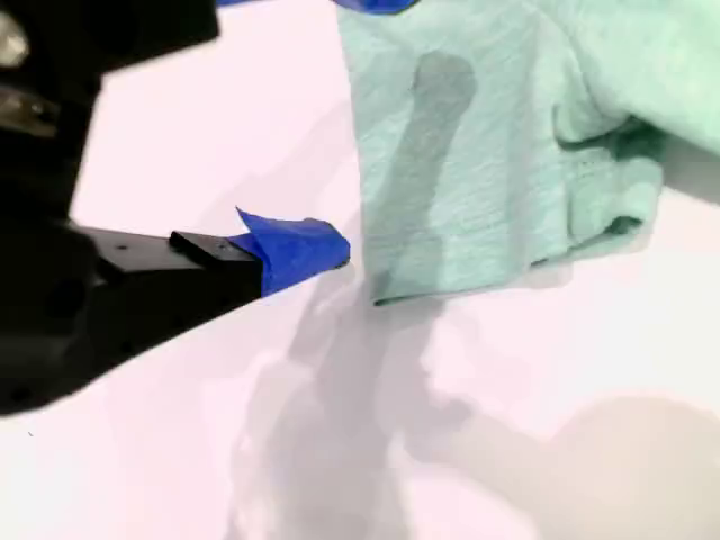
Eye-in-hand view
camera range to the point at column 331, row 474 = 0.123 metres
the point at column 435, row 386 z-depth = 0.105 metres
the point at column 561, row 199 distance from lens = 0.087 metres
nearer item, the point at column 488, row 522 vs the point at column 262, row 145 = the point at column 488, row 522
